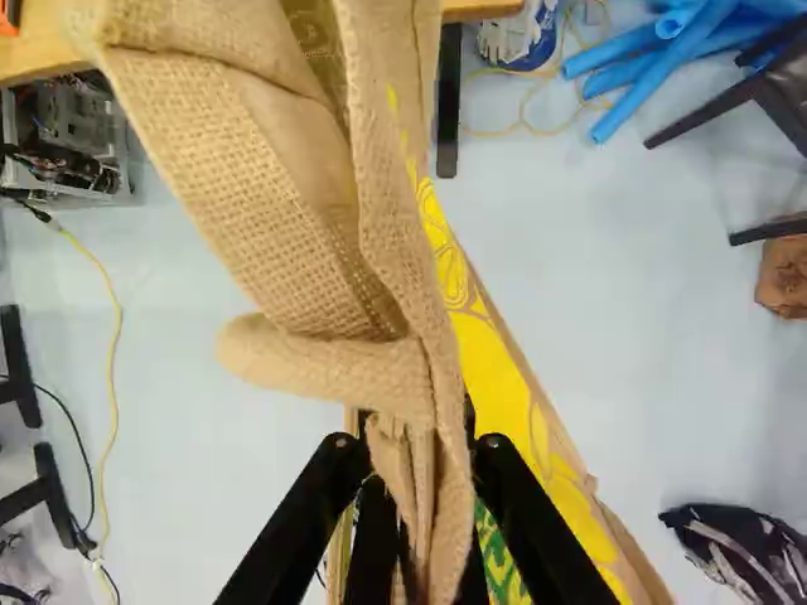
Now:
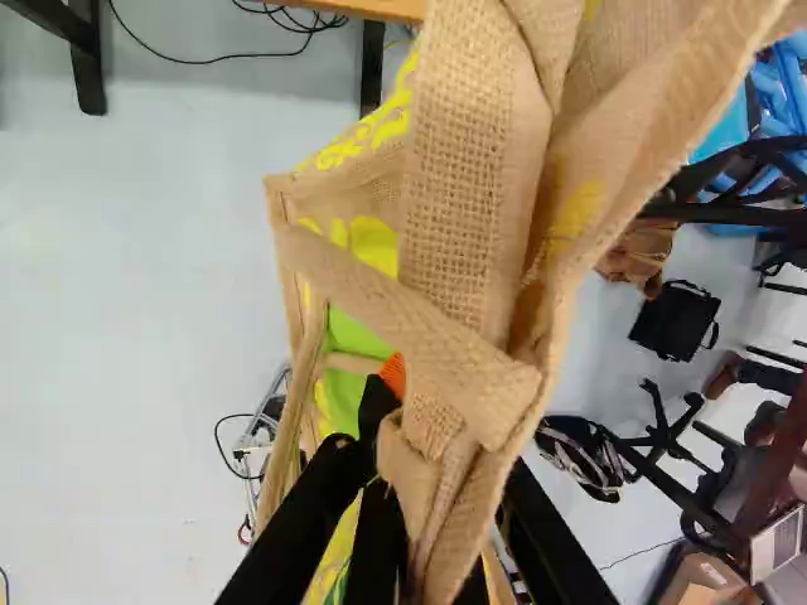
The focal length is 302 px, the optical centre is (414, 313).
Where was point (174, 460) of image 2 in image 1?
[260, 505]
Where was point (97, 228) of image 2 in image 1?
[209, 284]
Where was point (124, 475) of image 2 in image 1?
[218, 514]
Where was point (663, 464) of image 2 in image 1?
out of view
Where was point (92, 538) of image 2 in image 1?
[188, 572]
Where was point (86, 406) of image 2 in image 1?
[192, 444]
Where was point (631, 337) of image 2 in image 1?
out of view
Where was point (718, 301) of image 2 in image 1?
out of view
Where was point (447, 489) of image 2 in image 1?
moved
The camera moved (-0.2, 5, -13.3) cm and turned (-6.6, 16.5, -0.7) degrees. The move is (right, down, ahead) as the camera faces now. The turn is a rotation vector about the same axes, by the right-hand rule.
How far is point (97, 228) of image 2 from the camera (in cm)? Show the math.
In image 1: (209, 284)
Lens distortion: too large to triangulate
Depth ≈ 99.6 cm
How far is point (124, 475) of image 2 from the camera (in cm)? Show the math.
In image 1: (218, 514)
Lens distortion: too large to triangulate
Depth ≈ 123.6 cm
